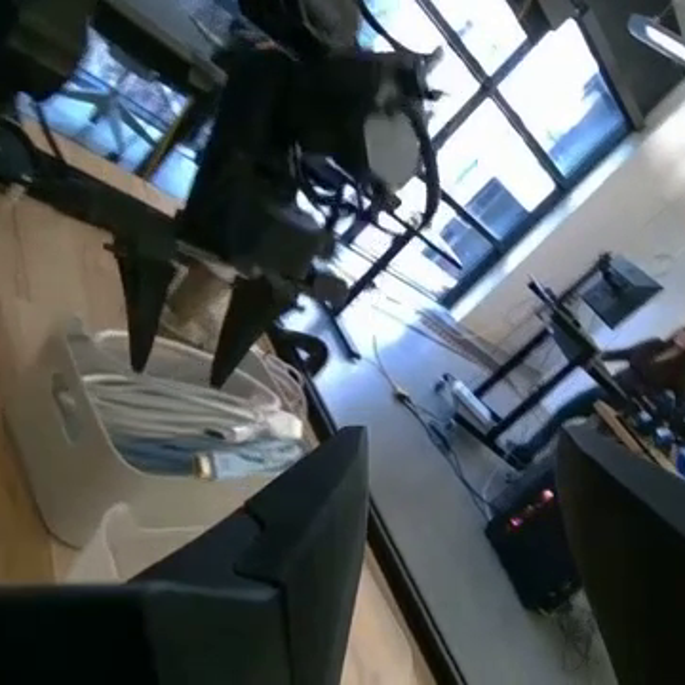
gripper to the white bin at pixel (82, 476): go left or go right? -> left
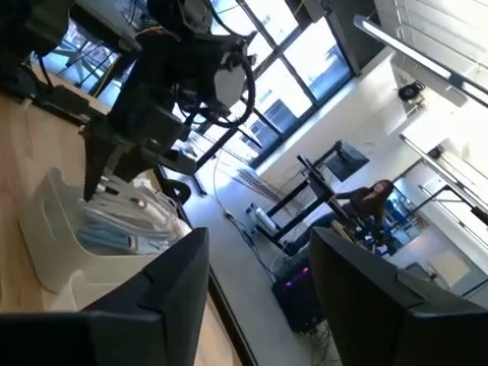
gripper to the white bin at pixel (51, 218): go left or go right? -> left
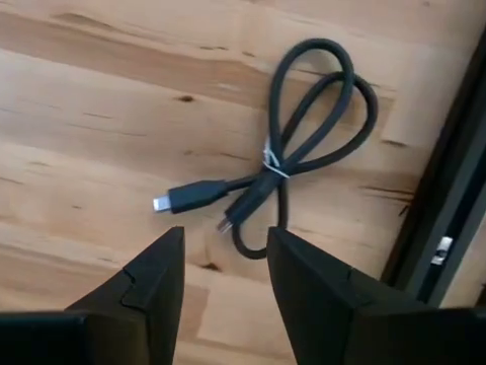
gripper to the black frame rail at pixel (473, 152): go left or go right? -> right
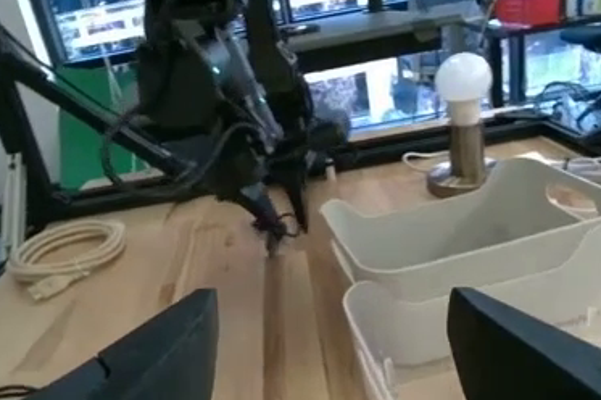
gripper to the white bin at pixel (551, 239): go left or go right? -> right
